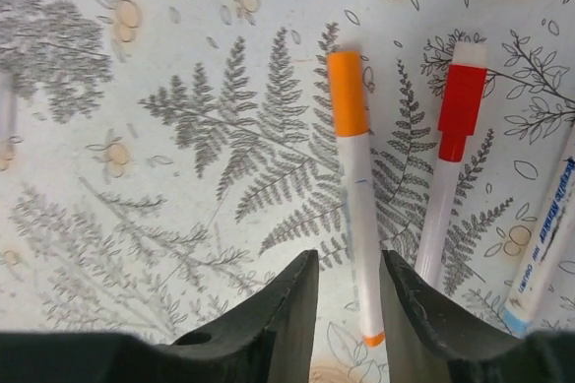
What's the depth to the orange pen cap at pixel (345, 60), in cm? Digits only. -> 15.3
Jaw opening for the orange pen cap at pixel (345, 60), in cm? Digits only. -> 1.2
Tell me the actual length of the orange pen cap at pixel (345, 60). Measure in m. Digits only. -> 0.030
